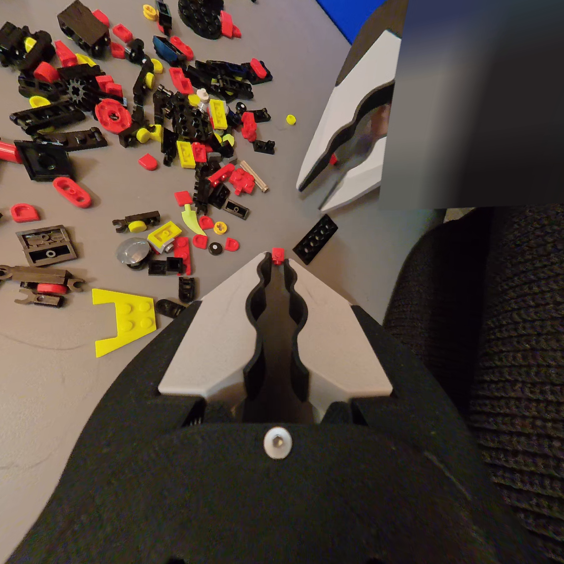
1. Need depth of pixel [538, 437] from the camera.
About 9.1 cm
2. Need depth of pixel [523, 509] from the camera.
About 8.7 cm
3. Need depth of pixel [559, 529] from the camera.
About 8.0 cm
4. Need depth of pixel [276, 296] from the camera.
About 15.7 cm
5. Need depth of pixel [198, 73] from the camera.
About 16.0 cm
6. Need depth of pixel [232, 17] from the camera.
About 19.9 cm
